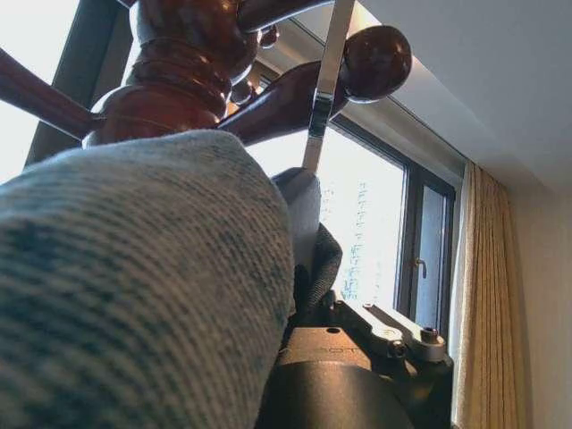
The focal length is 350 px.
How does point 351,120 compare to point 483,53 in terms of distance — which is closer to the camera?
point 483,53

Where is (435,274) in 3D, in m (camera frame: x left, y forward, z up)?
(-1.124, 2.589, -0.434)

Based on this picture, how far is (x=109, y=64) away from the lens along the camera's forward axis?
117.0cm

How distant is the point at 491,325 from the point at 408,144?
1.28 metres

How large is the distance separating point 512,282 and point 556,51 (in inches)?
66.90

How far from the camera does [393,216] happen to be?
2.34 m

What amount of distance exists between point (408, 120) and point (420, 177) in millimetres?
509

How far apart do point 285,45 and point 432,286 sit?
193.5 cm

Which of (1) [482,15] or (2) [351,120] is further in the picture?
(2) [351,120]

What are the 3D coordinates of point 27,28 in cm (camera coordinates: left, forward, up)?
(82.4, 110.5, 60.3)

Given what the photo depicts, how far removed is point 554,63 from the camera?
1.30 meters

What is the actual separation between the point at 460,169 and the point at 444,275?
81.4cm

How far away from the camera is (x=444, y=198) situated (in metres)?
2.77

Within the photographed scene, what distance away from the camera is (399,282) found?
7.425ft

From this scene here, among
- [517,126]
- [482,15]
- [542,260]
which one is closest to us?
[482,15]

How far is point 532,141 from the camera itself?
6.054 ft

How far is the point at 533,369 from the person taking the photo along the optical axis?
230.7 cm

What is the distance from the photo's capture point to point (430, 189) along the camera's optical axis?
2.65 metres

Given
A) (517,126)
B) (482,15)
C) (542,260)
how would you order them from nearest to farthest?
(482,15) < (517,126) < (542,260)

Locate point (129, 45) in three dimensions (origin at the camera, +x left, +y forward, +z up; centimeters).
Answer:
(52.2, 116.1, 57.6)

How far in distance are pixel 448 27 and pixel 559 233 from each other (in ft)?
6.42

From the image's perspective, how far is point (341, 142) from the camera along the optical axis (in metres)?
2.09

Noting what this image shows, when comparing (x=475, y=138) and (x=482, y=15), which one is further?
(x=475, y=138)
